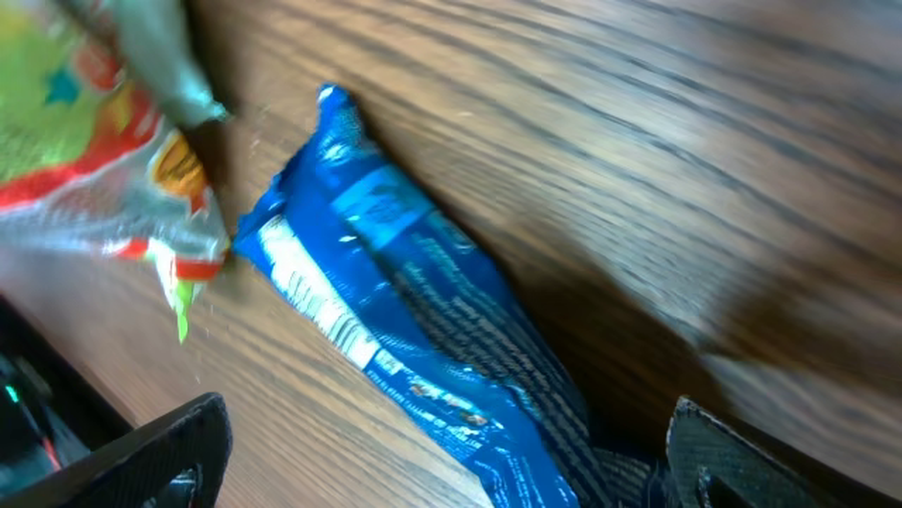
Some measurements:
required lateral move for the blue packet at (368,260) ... left
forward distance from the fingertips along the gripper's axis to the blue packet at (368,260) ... 3.6 cm
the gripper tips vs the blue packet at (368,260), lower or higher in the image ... lower
